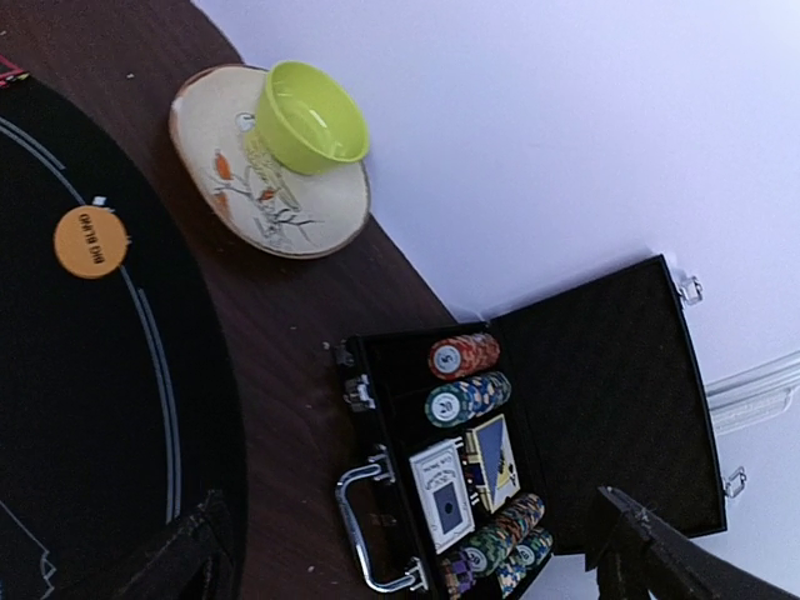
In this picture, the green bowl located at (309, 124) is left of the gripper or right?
Left.
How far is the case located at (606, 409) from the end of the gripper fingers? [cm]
About 37.7 cm.
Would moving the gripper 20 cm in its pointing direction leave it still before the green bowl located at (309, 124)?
Yes.
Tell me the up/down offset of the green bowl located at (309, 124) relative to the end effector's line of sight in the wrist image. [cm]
Up: 8.7 cm.
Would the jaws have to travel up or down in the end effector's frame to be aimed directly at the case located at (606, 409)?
Down.
